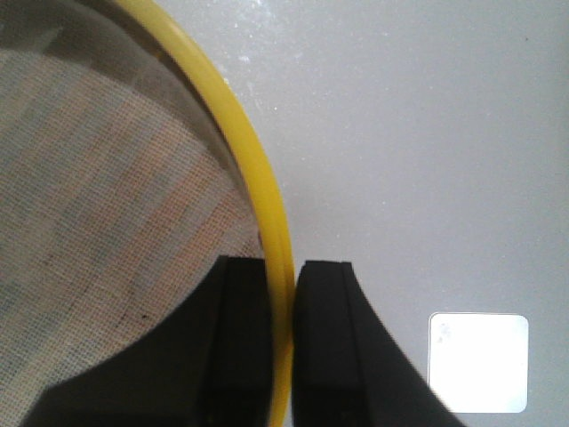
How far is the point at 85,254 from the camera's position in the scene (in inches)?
6.06

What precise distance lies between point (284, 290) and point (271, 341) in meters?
0.02

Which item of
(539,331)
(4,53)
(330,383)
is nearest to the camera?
(330,383)

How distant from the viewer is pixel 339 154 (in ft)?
0.57

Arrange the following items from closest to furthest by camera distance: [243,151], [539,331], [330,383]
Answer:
[330,383] < [243,151] < [539,331]

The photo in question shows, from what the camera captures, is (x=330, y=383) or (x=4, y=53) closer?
(x=330, y=383)

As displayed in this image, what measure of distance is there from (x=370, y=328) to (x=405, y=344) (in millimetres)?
94

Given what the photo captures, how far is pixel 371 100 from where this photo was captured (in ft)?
0.57

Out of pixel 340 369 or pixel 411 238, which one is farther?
pixel 411 238

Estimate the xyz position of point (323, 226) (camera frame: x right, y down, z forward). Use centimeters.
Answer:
(1.5, 1.3, 17.1)

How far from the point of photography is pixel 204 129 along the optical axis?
14.7 centimetres

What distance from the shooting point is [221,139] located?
0.480ft

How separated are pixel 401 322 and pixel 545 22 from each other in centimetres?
13.2

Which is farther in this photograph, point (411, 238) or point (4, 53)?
point (411, 238)

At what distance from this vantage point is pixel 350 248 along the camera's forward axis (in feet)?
0.56

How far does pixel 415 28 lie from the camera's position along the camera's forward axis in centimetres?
17.4

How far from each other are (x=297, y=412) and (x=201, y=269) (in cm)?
8.5

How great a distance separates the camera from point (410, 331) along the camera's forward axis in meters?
0.17

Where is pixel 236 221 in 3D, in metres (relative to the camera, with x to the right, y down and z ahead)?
(-0.017, 0.010, 0.151)

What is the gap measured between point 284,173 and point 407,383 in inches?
4.28

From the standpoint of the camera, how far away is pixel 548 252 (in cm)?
17.2

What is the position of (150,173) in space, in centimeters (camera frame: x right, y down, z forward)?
(-4.7, -0.7, 15.1)
